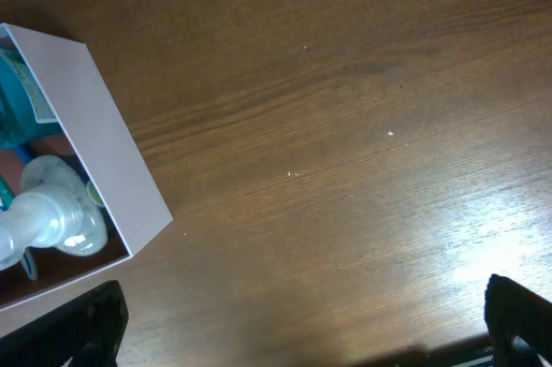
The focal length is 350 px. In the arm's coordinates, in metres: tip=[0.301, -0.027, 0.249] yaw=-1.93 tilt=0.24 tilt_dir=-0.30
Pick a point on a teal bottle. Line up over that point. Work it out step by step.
Teal bottle: pixel (2, 116)
Going straight down, the gripper lands at: (297, 158)
Gap right in the picture ≈ -0.194 m
Gap up in the picture ≈ 0.045 m
Picture right, in the arm's axes = (cos(yaw), sin(yaw)) = (cos(-1.93), sin(-1.93)) = (-0.352, -0.936)
Picture up, in the arm's axes = (-sin(yaw), cos(yaw)) = (0.936, -0.352)
Move = gap right × picture right + gap up × picture up = -0.194 × (-0.352, -0.936) + 0.045 × (0.936, -0.352) = (0.110, 0.166) m
Target = tip + move = (0.301, -0.027) + (0.110, 0.166) = (0.411, 0.139) m
Length of the move = √(0.110² + 0.166²) = 0.199 m
Lined up to begin with (within 0.02 m)? 0.199 ≥ 0.02, so no
